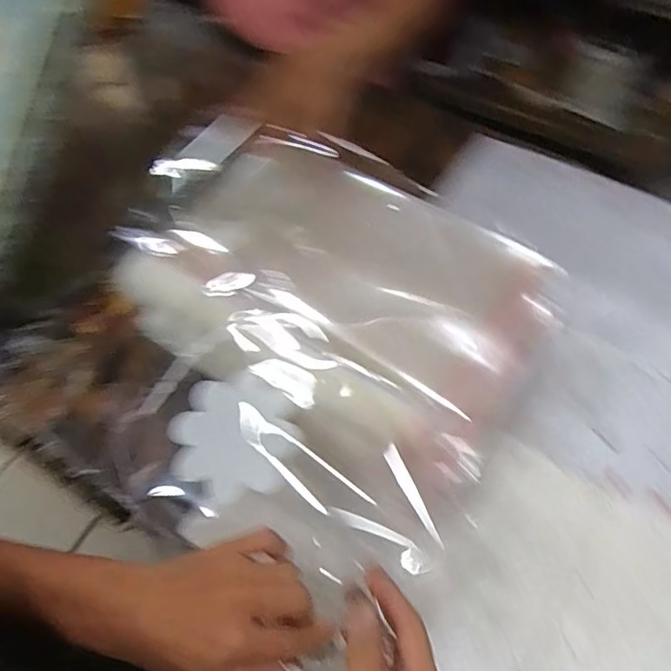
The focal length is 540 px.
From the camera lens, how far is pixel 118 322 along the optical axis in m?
0.672

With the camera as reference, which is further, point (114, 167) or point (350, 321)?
point (114, 167)

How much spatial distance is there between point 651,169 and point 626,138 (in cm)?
12.3

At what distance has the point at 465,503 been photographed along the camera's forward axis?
0.503m

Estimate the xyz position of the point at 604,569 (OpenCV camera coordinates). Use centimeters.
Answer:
(24.7, 21.5, 49.6)

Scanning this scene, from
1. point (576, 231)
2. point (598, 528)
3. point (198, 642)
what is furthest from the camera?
point (576, 231)

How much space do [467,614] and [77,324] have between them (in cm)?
54.8

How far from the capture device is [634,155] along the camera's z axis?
1.586m

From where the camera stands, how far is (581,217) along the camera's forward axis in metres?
0.757

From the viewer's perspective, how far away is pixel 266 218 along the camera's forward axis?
0.684 m

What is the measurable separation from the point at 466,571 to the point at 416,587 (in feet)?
0.155

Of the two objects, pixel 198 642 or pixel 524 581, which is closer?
pixel 198 642

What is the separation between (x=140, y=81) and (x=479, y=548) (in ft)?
4.042

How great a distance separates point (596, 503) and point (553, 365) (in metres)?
0.145

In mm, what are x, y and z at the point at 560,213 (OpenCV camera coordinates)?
(315, -171, 756)

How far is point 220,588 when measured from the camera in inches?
13.97

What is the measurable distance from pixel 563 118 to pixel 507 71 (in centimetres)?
22.4

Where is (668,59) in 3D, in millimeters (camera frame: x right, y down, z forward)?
(872, -722, 1411)

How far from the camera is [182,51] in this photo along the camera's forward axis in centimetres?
106.0

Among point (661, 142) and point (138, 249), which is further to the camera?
point (661, 142)

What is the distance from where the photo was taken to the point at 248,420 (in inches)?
19.15

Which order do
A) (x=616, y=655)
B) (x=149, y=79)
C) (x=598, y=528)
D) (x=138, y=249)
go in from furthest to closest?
(x=149, y=79) > (x=138, y=249) > (x=598, y=528) > (x=616, y=655)

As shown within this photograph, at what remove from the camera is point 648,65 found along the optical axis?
143.9 cm
